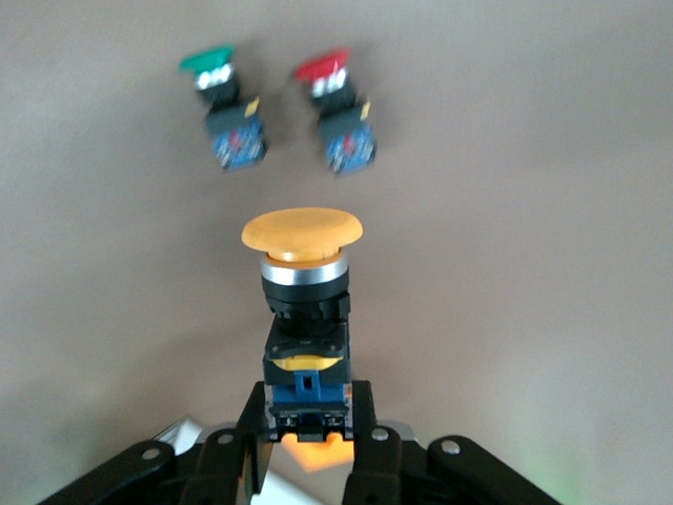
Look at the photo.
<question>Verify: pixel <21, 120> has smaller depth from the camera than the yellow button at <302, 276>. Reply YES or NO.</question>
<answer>NO</answer>
